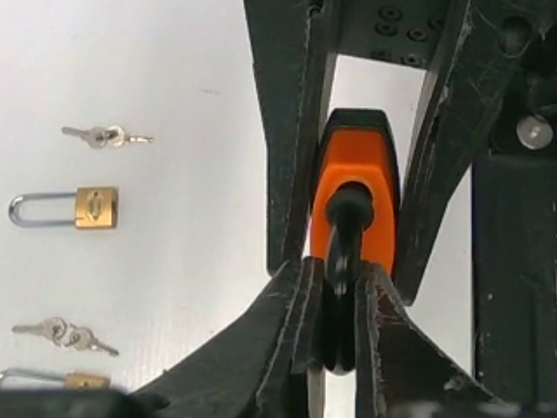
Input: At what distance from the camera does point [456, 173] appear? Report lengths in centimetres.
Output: 17.5 cm.
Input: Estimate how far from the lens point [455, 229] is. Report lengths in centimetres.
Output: 52.2 cm.
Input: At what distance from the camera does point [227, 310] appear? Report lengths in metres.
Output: 0.502 m.
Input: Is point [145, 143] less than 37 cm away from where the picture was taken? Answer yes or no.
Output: No.
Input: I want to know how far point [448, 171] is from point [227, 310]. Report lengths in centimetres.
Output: 34.7 cm.
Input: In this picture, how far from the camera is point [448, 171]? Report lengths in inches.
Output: 6.9 in.
